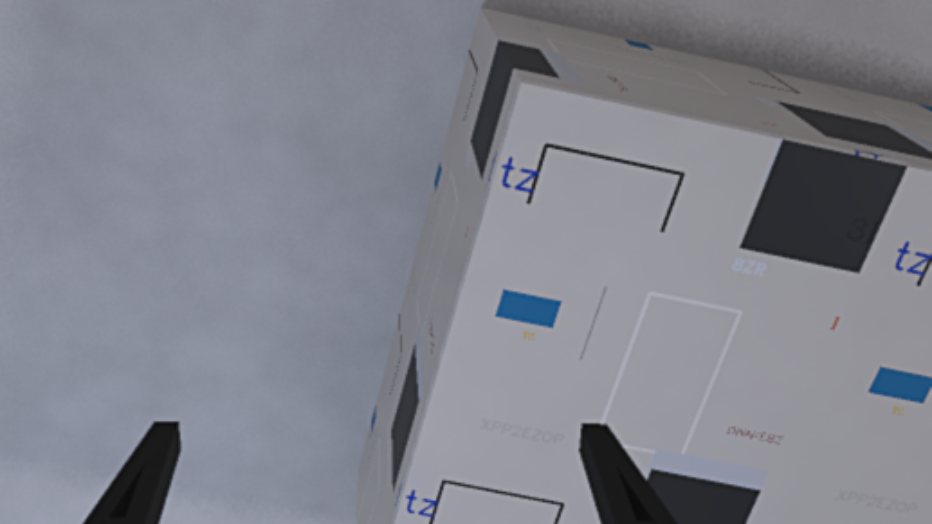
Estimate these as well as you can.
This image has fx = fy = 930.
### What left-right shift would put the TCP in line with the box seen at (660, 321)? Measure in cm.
Probably 7.9cm right.

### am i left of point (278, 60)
no

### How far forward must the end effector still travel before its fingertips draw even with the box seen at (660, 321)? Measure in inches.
4.0in or so.

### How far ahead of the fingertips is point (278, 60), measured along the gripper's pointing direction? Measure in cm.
20.1cm from the fingertips.

